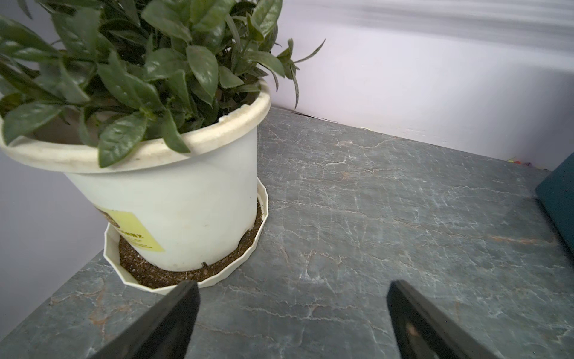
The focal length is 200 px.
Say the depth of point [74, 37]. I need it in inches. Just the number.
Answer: 3.5
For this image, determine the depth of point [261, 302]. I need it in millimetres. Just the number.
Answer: 182
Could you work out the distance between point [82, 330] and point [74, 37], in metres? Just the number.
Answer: 0.201
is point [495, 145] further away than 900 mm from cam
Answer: no
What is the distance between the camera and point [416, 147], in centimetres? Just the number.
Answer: 37.9
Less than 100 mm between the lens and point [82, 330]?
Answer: no
